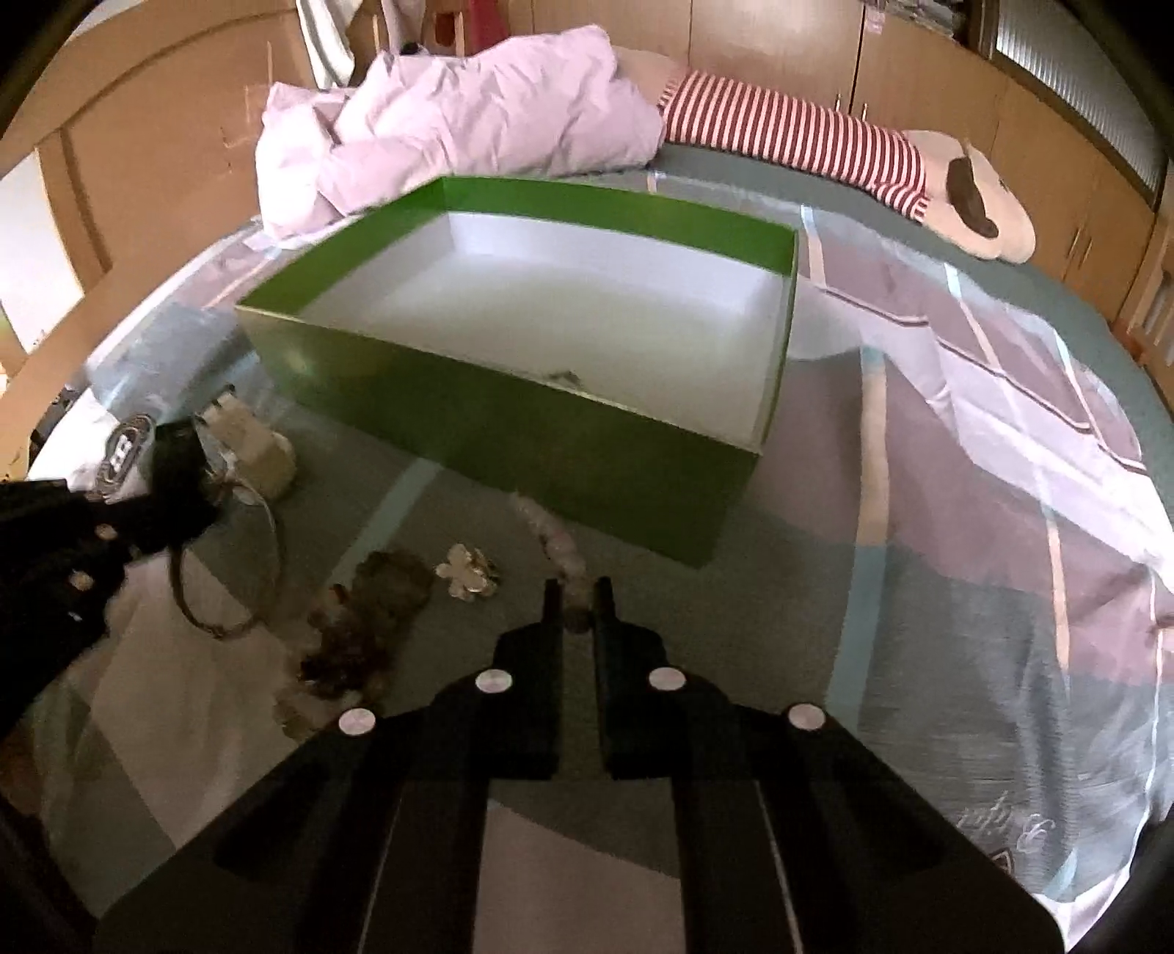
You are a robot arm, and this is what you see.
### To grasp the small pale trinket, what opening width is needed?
Roughly 23 millimeters.

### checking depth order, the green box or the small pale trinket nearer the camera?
The small pale trinket.

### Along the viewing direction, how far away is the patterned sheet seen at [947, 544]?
Roughly 163 millimeters.

